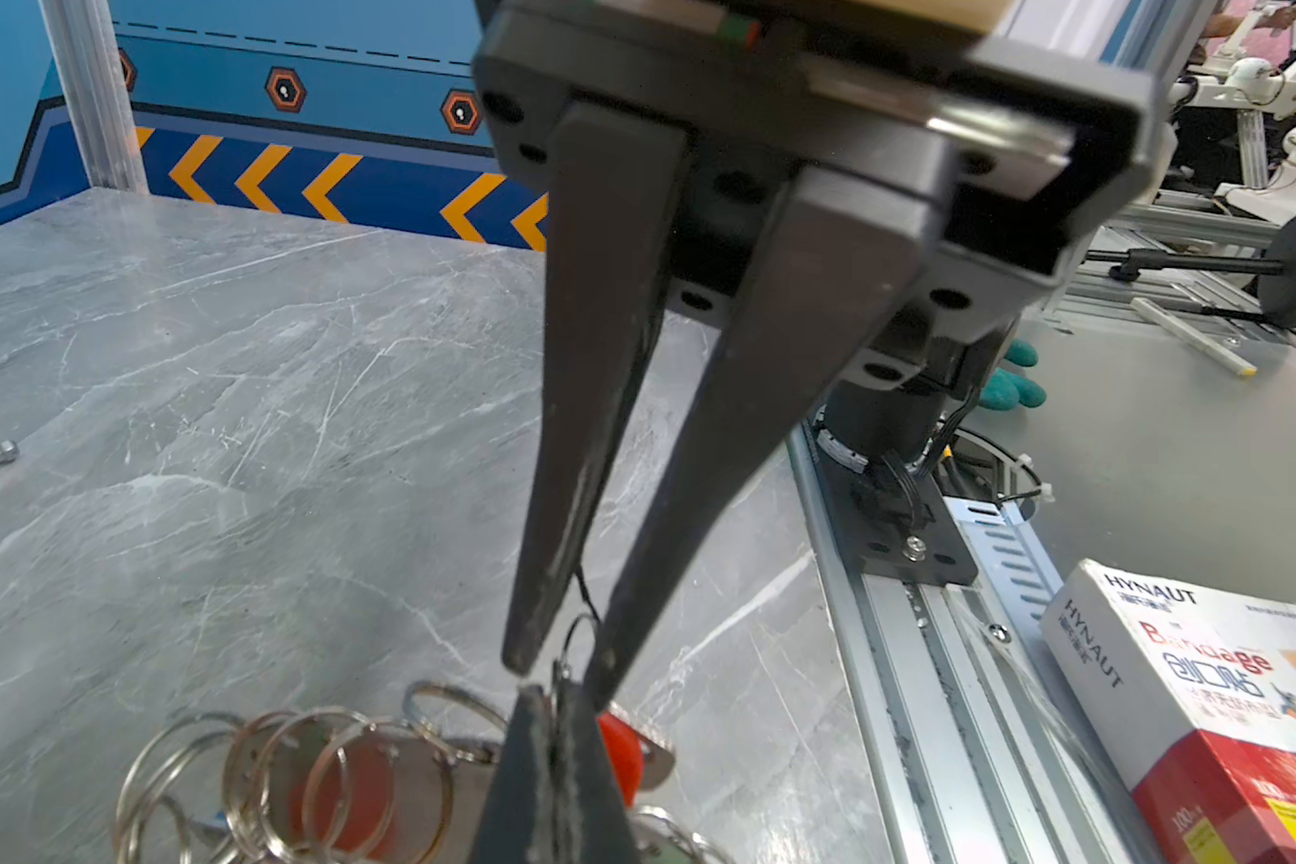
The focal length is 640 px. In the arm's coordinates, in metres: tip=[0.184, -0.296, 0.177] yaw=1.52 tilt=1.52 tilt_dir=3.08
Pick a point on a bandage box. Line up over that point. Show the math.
Bandage box: pixel (1288, 755)
Going straight down, the gripper lands: below the image
Offset right in the image ≈ 0.278 m
Offset up in the image ≈ 0.073 m
Image right, in the arm's axes = (cos(yaw), sin(yaw)) = (cos(1.52), sin(1.52)) = (0.051, 0.999)
Image up, in the arm's axes = (-sin(yaw), cos(yaw)) = (-0.999, 0.051)
Move = offset right · image right + offset up · image up = 0.278 · (0.051, 0.999) + 0.073 · (-0.999, 0.051) = (-0.059, 0.281) m
Goal = tip + move = (0.184, -0.296) + (-0.059, 0.281) = (0.125, -0.015) m
Distance to move = √((-0.059)² + 0.281²) = 0.287 m
Lined up before moving (within 0.02 m)? 0.287 ≥ 0.02, so no
